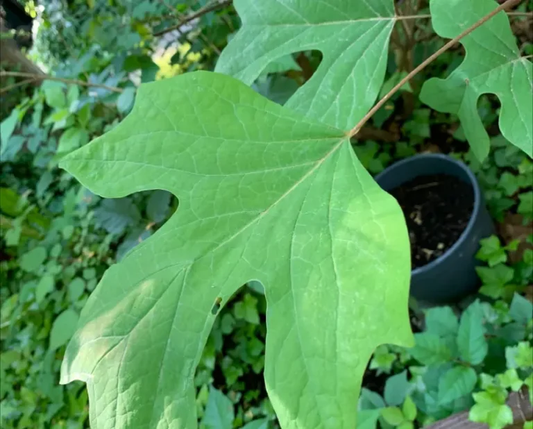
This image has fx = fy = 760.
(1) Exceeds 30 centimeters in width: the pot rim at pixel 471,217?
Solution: no
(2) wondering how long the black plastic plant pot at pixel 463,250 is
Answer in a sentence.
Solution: It measures roughly 20.6 centimeters.
